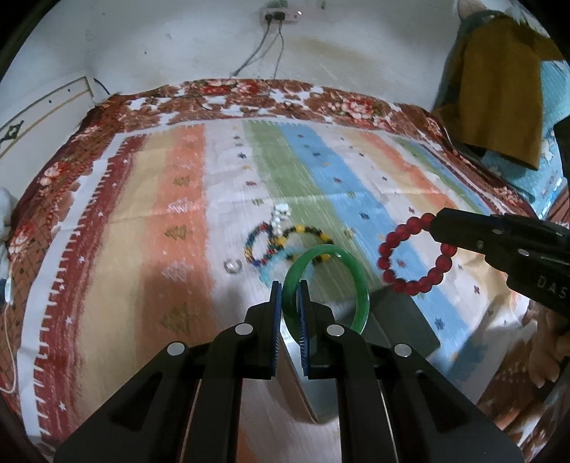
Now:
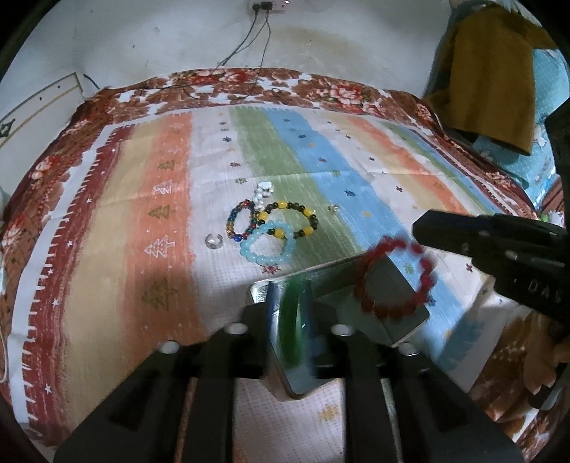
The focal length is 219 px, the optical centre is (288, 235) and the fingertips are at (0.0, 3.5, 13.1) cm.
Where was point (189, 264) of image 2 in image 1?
[209, 290]
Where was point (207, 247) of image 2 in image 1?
[227, 272]
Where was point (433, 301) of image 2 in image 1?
[441, 325]
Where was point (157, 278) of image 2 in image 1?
[176, 303]
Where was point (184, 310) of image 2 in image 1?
[206, 335]
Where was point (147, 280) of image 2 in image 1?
[166, 305]
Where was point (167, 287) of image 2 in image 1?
[187, 312]
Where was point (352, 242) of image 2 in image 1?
[368, 268]
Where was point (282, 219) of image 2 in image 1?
[300, 244]
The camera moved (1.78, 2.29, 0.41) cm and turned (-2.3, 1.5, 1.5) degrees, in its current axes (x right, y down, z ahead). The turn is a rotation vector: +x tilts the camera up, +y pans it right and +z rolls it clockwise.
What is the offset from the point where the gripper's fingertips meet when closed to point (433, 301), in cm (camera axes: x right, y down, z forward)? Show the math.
Same point in image 1: (441, 325)
Lens distortion: too large to triangulate
Depth ~ 25.2 cm
Right of the camera ~ 20.5 cm
Down from the camera ~ 9.4 cm
Offset = (right, down, depth) - fingertips = (20.5, 9.4, 25.2) - (0.0, 3.5, 13.1) = (20.5, 5.9, 12.1) cm
Between the fingers? no
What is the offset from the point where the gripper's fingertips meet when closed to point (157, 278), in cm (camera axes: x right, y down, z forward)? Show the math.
Same point in image 1: (176, 303)
Lens distortion: too large to triangulate
Depth ~ 21.4 cm
Right of the camera ~ -15.0 cm
Down from the camera ~ 4.9 cm
Offset = (right, down, depth) - fingertips = (-15.0, 4.9, 21.4) - (0.0, 3.5, 13.1) = (-15.0, 1.4, 8.3) cm
Between the fingers? no
